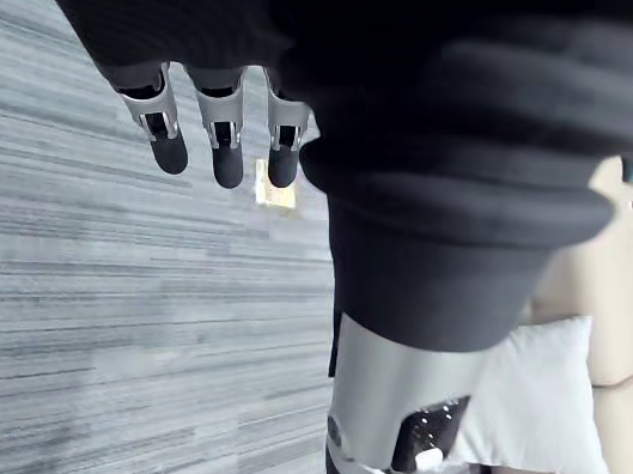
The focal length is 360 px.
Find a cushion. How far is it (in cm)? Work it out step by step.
Location: (529, 418)
Opposite edges: (530, 469), (554, 322)
Span in pixels = √((554 - 530)² + (469 - 322)²) = 149 px
Physical span ≈ 39.7 cm
Distance from the camera = focal length × physical span / span in pixels = 360 × 39.7 / 149 = 95.9 cm
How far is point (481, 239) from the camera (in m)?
0.060
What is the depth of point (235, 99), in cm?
14.8
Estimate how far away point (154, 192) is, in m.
0.599
